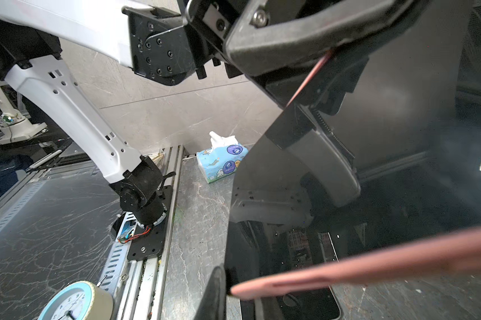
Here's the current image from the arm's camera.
### Looking at the image, how far left or right of the fingertips is the tissue pack at column 219, row 160?
62mm left

### I need the approach-axis distance from the fingertips to the tissue pack at column 219, row 160.
around 411mm

